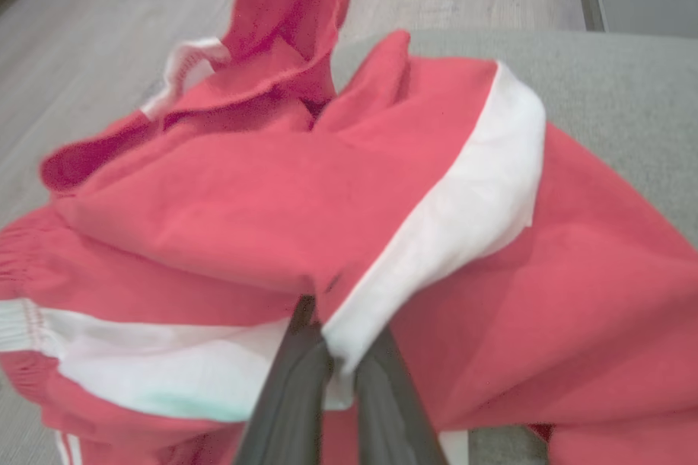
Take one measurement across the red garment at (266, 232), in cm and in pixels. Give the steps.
Physical span: about 23.3 cm
Edges: (0, 232), (677, 232)
Span in pixels = 677 - 0 = 677 px
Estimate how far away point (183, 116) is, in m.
0.137
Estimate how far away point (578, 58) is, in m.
0.205
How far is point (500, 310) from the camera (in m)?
0.104
